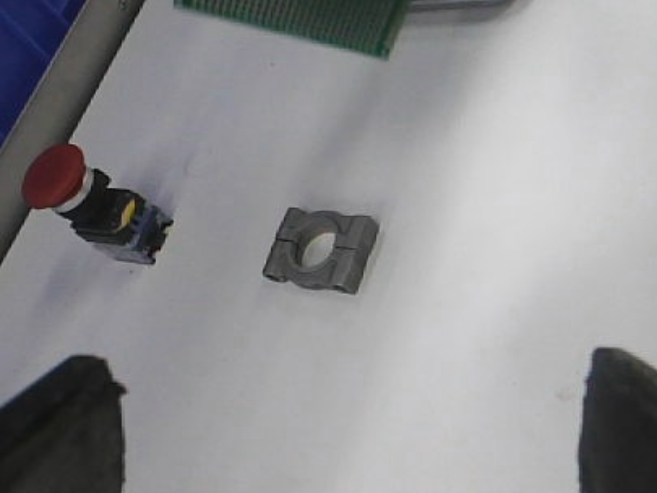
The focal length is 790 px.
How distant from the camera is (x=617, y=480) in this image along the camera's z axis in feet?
0.340

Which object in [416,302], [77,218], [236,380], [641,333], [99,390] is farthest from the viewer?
[77,218]

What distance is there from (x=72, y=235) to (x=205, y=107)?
116mm

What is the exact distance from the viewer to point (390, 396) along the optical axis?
34.3 centimetres

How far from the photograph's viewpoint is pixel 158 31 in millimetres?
564

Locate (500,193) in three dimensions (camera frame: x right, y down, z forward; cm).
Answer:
(7.9, -2.4, 36.2)

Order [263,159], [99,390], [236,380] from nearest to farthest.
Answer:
[99,390]
[236,380]
[263,159]

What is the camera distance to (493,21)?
41.3 cm

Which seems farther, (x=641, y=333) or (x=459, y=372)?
(x=459, y=372)

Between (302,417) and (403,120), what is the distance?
0.525 ft

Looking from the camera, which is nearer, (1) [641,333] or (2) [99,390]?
(2) [99,390]

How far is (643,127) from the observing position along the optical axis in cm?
34.2

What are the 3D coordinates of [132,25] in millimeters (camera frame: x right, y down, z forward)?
(-145, -163, 585)

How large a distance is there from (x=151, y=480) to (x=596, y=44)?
0.970 ft

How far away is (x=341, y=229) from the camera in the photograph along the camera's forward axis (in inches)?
15.13

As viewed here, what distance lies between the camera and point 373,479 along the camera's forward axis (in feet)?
1.080

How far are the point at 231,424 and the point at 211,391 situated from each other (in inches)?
0.86

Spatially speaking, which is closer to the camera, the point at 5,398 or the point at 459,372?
the point at 459,372

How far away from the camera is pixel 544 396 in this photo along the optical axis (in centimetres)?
31.0

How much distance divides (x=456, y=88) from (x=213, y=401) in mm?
198

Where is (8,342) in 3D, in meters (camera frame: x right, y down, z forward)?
(-0.191, 0.057, 0.483)

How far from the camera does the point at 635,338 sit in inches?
11.93

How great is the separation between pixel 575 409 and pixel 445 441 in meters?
0.053
